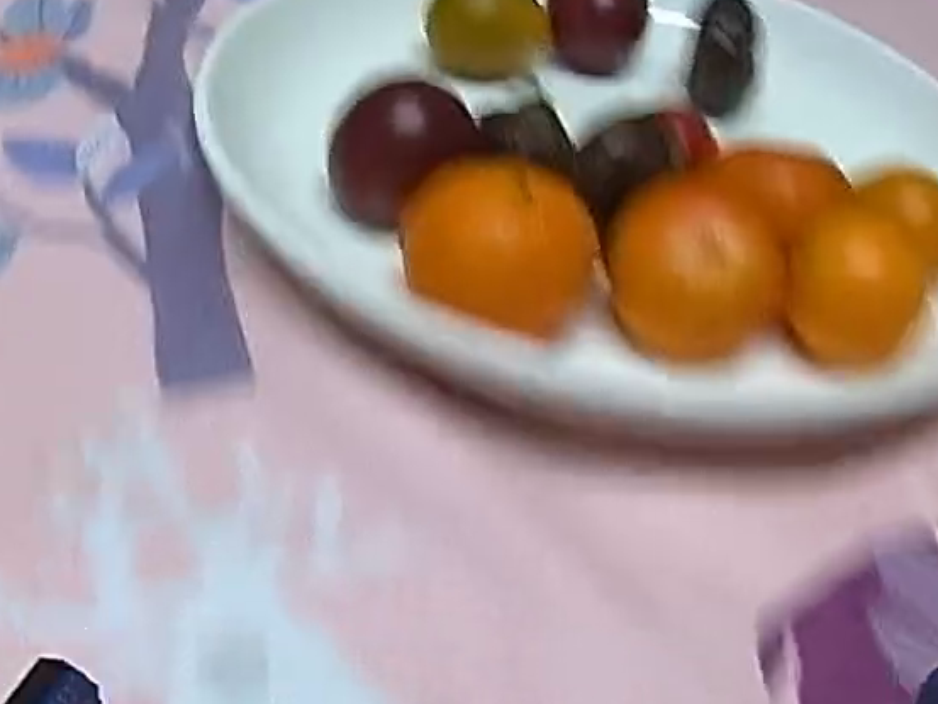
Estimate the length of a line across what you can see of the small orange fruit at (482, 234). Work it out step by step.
Real size ≈ 4.5 cm
Edge pixels: (405, 206), (592, 274)
Size in pixels = √((592 - 405)² + (274 - 206)²) = 199 px
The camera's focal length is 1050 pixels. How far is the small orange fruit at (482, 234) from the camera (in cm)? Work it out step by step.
Depth = focal length · real size / size in pixels = 1050 · 4.5 / 199 = 23.7 cm
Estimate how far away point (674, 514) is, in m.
0.226
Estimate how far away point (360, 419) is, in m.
0.233
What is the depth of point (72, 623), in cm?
18.7
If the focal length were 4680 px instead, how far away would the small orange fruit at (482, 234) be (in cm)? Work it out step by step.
Depth = focal length · real size / size in pixels = 4680 · 4.5 / 199 = 105.8 cm
